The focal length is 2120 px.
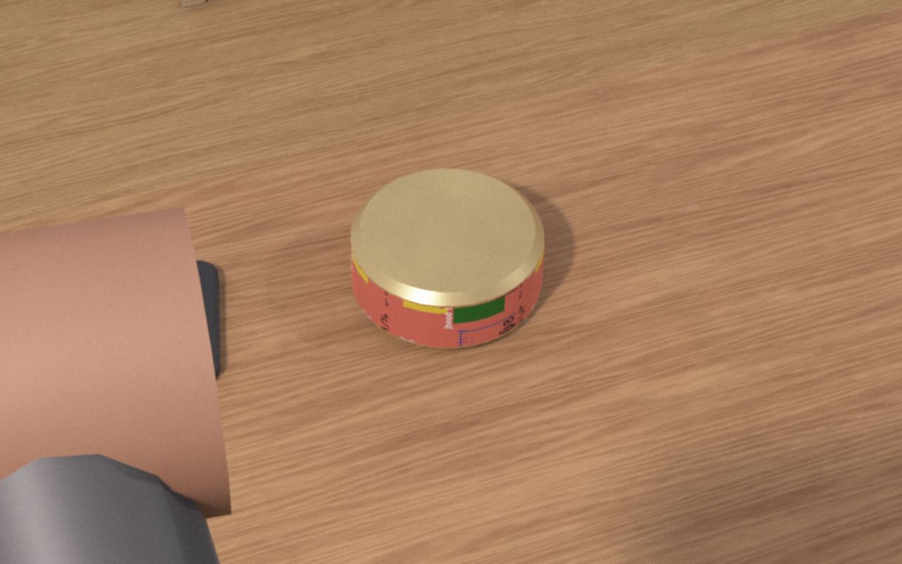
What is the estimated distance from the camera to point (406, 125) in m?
2.073

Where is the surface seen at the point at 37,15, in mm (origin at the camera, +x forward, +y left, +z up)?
(2183, 427, 275)

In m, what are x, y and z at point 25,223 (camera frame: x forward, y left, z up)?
(0.973, 0.196, 0.027)

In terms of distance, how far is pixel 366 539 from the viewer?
850 millimetres

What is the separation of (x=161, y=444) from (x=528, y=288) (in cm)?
53.7

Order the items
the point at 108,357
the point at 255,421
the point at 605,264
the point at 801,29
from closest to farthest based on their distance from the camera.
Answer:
the point at 108,357 < the point at 255,421 < the point at 605,264 < the point at 801,29

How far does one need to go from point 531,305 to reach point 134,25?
132.6 cm

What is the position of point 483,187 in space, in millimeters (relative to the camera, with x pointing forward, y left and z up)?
(942, -14, 42)

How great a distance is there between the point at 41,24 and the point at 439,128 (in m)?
1.240

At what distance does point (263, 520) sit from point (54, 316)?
0.480 metres

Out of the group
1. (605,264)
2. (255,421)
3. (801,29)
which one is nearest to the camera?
(255,421)

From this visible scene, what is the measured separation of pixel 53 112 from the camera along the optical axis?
2.081 m

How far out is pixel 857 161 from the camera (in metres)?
1.008

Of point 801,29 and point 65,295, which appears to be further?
point 801,29

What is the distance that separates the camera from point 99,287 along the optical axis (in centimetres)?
38.8

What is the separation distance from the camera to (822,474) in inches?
34.48

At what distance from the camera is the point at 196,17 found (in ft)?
7.165

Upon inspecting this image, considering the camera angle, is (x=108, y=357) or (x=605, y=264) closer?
(x=108, y=357)

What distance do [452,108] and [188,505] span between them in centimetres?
170.9

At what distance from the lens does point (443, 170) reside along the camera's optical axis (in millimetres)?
949

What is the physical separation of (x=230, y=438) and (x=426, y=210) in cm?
13.5

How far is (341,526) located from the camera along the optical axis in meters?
0.854

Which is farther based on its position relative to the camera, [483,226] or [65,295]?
[483,226]
